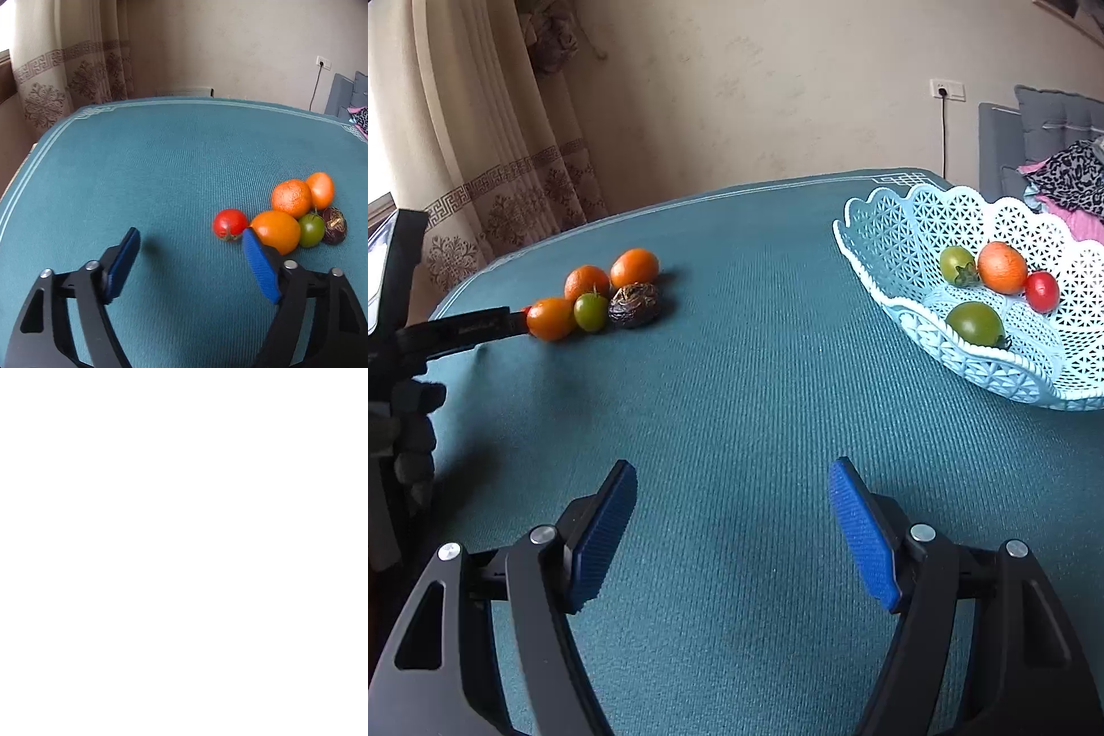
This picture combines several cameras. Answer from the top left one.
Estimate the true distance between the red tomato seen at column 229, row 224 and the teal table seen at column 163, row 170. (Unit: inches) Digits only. 3.7
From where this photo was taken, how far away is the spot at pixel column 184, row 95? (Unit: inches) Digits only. 46.7
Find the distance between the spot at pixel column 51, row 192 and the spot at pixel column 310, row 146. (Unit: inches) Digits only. 14.6
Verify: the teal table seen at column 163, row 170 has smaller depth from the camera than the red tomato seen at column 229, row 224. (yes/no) no
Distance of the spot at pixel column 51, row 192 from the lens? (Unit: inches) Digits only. 6.3
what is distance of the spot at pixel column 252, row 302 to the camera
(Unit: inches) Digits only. 3.8
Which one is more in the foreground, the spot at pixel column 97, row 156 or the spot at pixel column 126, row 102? spot at pixel column 97, row 156
